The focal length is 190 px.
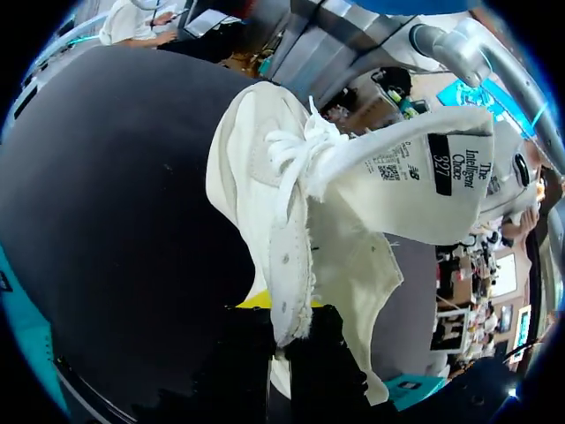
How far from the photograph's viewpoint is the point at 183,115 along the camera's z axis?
0.872 ft

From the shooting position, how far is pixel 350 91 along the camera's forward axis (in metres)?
1.827

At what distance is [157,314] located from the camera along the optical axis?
16.3 cm

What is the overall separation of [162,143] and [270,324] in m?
0.293

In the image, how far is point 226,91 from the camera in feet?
1.094

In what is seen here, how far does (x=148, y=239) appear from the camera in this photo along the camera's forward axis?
18.8cm

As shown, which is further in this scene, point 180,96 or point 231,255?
point 180,96

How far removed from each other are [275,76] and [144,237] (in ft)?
2.612

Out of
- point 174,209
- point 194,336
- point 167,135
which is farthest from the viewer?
point 167,135

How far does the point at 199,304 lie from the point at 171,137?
0.824 ft

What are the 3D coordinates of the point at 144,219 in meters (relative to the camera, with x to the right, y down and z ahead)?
(-0.174, 0.004, 0.192)

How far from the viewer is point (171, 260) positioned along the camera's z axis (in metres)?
0.195

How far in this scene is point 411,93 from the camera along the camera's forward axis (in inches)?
57.94

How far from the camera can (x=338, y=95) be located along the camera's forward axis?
1.875 metres

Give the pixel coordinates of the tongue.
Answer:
(415,185)

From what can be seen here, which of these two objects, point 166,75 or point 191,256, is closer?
point 191,256

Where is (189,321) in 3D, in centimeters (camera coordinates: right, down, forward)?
(-10.9, 12.5, 17.9)

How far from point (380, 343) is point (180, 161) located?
1.678 feet
